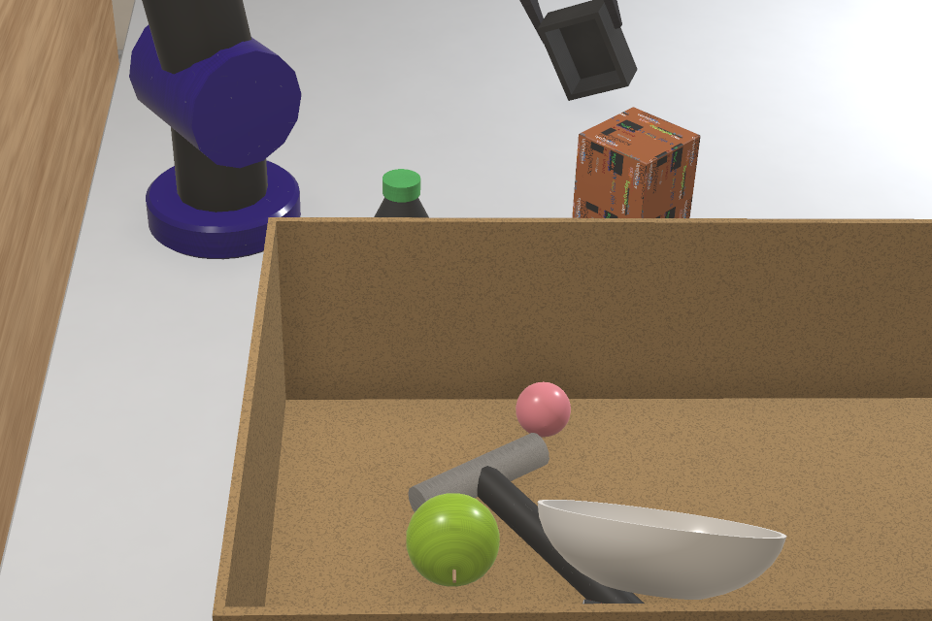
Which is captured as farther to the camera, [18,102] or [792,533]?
[18,102]

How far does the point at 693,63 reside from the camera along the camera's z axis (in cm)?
172.9

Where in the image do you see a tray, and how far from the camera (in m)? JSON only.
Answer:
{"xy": [586, 49], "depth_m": 1.616}

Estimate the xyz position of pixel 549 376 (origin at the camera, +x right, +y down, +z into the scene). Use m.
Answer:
(0.066, 0.053, 1.178)

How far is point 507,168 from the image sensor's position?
1510 mm

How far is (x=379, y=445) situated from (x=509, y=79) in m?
0.67

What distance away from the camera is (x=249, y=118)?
1.30 meters

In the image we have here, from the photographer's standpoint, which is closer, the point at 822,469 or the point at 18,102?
the point at 822,469

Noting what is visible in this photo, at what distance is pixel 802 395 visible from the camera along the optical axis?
1.20 m

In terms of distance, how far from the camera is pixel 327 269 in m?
1.11

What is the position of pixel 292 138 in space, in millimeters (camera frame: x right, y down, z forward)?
(-183, -182, 1551)

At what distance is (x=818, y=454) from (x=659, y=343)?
149 mm

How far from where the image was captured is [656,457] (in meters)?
1.13

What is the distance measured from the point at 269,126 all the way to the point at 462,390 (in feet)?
1.03

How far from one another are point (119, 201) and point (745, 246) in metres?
0.64

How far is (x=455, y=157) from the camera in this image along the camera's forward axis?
1.53 meters

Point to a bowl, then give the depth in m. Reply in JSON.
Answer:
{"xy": [658, 548], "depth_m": 0.886}

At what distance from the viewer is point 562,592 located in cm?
101.3
